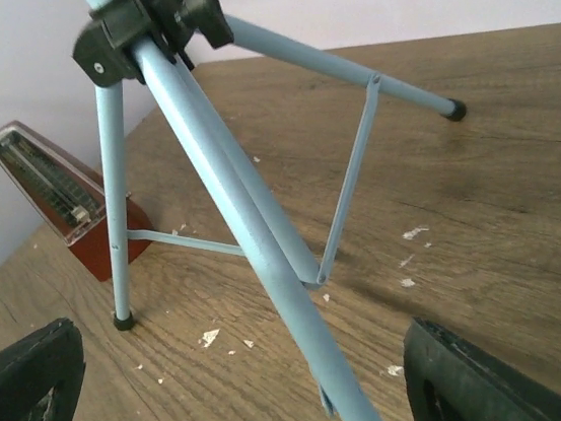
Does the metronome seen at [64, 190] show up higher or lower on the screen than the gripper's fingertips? higher
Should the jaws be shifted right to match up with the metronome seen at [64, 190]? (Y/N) N
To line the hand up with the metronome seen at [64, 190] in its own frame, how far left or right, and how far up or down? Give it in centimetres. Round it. 20 left / 11 down
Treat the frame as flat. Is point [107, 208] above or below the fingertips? above
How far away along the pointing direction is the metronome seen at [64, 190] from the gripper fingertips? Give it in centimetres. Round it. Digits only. 34
